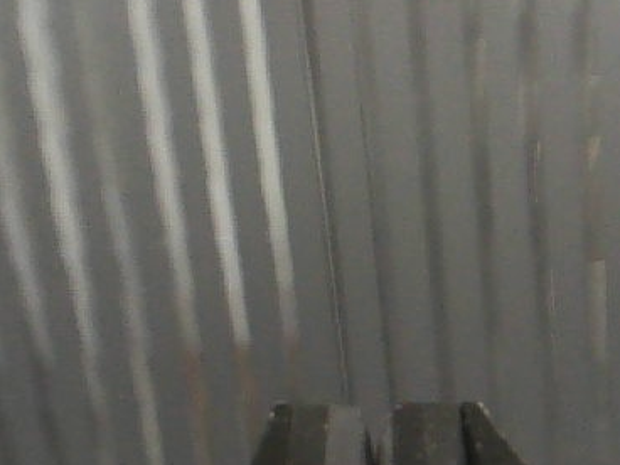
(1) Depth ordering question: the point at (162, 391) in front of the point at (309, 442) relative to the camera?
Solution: nope
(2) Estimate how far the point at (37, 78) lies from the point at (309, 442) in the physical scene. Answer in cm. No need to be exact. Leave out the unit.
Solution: 20
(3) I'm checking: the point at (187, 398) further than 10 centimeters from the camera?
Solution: yep
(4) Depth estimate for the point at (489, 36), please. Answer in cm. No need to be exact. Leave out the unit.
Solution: 25
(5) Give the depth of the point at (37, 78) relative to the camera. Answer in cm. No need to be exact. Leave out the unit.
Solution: 27
